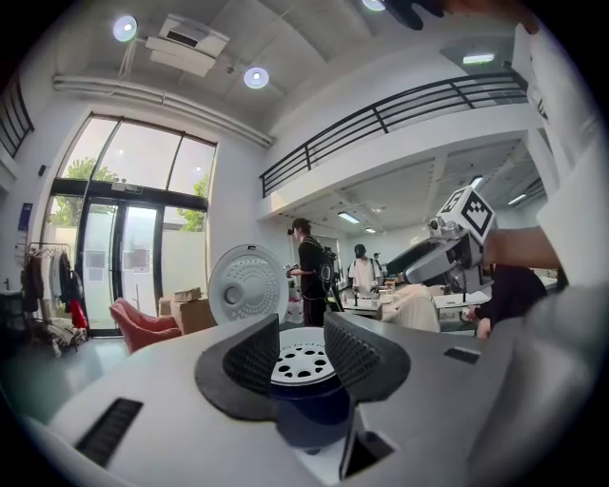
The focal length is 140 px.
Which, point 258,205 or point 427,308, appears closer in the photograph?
point 427,308

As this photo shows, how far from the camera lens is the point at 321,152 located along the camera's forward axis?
2.593m

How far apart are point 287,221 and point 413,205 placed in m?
3.944

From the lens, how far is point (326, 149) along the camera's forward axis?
8.225 feet

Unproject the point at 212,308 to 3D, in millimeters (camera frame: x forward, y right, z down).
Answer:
(280, -196, 146)

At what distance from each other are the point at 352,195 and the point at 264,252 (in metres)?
3.237

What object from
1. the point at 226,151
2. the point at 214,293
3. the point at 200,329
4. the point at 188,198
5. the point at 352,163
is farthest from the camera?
the point at 226,151

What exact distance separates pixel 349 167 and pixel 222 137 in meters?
3.388

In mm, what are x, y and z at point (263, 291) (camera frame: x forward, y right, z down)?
(418, -111, 145)

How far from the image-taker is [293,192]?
2.712m

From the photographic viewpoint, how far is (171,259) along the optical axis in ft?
7.250

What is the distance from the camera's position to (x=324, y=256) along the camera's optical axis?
5.105 ft

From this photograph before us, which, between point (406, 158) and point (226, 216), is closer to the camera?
point (406, 158)

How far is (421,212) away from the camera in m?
4.183

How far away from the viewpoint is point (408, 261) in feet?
0.750

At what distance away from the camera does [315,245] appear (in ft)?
5.153

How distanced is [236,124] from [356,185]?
3358mm
